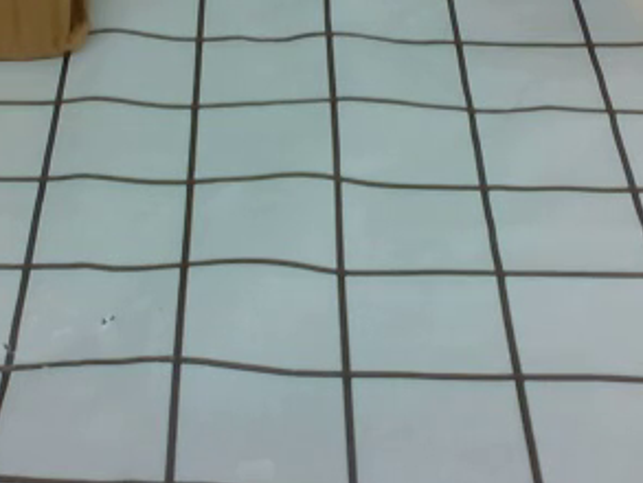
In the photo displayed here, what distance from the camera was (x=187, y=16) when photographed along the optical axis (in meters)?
0.502

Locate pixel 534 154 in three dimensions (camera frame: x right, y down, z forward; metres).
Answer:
(0.072, -0.029, 0.456)

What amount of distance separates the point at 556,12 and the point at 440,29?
1.86 inches

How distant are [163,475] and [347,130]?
155mm

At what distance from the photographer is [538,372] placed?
38.8 centimetres

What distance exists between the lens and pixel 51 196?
16.80 inches

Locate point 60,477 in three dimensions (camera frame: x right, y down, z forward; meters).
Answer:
(-0.069, 0.062, 0.351)

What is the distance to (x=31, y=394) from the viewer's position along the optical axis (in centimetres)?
37.0

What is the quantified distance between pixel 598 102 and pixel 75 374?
0.703 ft

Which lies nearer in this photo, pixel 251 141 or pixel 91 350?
pixel 91 350

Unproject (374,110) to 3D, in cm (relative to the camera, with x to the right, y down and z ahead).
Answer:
(1.9, -4.6, 46.8)

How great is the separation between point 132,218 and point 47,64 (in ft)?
0.283

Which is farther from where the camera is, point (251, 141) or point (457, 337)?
point (251, 141)

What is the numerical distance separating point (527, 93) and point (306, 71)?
0.080 m

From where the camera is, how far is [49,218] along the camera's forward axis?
419 millimetres

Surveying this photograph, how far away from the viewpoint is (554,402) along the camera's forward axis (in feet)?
1.249

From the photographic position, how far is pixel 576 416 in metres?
0.377

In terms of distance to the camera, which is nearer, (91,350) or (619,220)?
(91,350)

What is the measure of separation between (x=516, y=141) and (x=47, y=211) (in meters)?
0.161

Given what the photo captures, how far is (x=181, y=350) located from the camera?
0.384 metres

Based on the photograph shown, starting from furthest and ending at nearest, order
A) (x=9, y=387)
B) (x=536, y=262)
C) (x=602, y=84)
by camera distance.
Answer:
(x=602, y=84)
(x=536, y=262)
(x=9, y=387)

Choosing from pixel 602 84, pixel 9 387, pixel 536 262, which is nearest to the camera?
pixel 9 387

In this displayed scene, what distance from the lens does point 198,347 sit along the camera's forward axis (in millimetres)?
385
